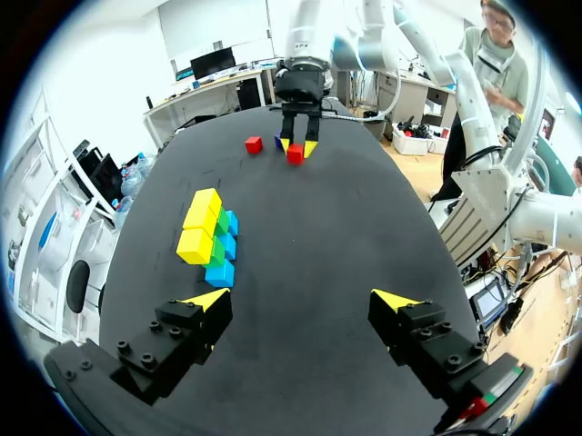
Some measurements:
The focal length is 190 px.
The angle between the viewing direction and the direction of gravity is 39°.
